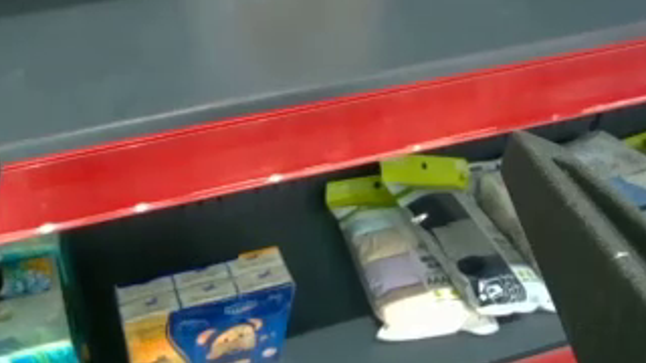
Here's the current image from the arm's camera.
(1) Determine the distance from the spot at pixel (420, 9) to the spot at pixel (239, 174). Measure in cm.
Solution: That's roughly 17.3 centimeters.
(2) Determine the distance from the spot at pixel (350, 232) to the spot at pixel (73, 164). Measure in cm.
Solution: That's roughly 53.1 centimeters.
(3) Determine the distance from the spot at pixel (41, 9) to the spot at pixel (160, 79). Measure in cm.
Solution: That's roughly 12.0 centimeters.
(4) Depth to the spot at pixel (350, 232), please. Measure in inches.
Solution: 32.2 inches from the camera.
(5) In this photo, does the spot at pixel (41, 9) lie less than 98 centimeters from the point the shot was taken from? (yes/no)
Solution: Yes.
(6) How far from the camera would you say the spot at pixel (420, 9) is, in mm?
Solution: Depth: 440 millimeters.
